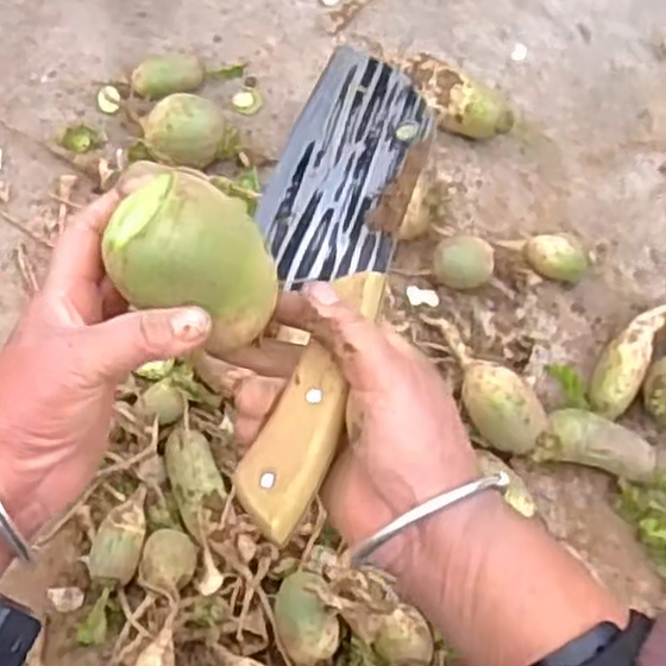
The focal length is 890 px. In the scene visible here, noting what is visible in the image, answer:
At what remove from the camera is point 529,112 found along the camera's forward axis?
1004 millimetres

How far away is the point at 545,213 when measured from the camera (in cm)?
95.5

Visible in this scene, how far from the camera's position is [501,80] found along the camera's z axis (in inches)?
39.55

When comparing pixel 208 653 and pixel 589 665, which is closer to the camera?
pixel 589 665

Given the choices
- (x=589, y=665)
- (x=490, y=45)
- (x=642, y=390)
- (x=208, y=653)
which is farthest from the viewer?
(x=490, y=45)

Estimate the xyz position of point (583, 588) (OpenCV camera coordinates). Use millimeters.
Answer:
(86, 90, 334)

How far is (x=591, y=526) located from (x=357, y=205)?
1.694 feet

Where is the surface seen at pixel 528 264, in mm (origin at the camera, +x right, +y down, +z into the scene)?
(186, -68, 909)

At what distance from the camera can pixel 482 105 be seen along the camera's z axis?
3.077 ft

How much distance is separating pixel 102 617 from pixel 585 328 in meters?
0.536

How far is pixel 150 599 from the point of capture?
727mm

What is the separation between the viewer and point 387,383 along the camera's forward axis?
1.154 feet

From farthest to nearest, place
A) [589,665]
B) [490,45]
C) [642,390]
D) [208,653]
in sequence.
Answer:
[490,45]
[642,390]
[208,653]
[589,665]

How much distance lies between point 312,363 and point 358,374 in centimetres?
2.8

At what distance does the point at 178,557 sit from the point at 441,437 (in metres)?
0.445

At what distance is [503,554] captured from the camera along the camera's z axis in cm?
33.7

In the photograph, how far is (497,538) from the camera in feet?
1.112

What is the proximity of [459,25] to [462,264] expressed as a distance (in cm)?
32.1

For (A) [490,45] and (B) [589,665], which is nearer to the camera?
(B) [589,665]

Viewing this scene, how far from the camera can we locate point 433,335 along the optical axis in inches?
34.58

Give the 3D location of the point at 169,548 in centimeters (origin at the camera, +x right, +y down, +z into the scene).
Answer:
(-13.8, 18.1, 73.5)

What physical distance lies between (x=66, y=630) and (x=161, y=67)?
1.854ft

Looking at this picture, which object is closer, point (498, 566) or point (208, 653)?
point (498, 566)
